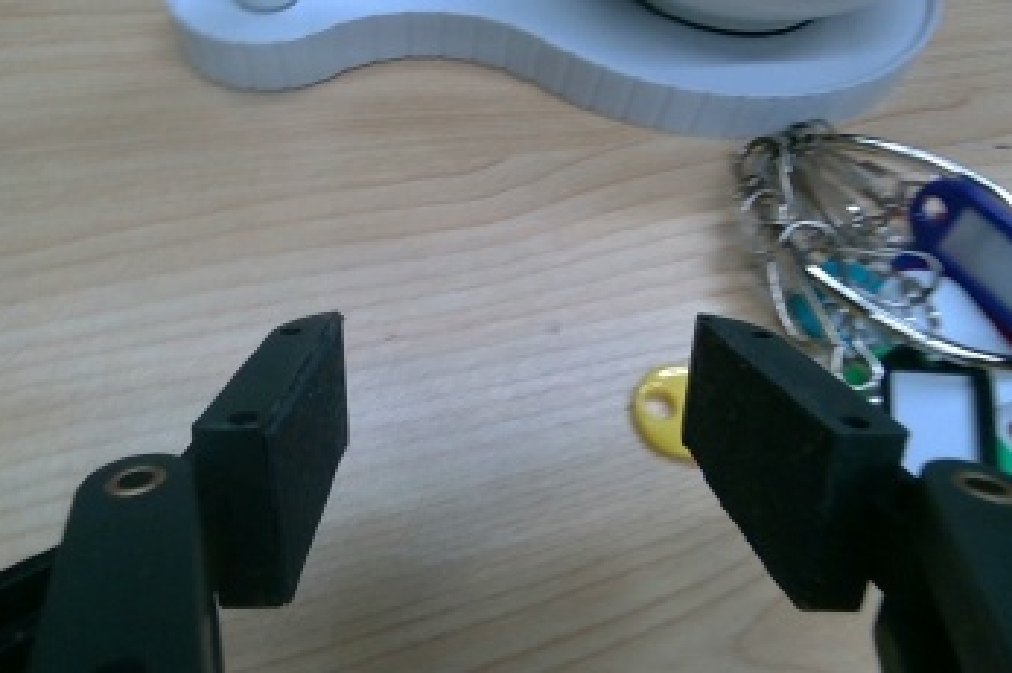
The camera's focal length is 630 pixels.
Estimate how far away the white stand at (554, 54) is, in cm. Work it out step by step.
Real size: about 21.8 cm
Edge pixels: (184, 51), (913, 57)
Size in pixels = sqrt((913 - 184)^2 + (57 - 51)^2) = 729 px
Distance from the camera = focal length * real size / size in pixels = 630 * 21.8 / 729 = 18.8 cm
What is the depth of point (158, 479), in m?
0.065
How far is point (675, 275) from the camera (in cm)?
16.1
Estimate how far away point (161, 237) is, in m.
0.158
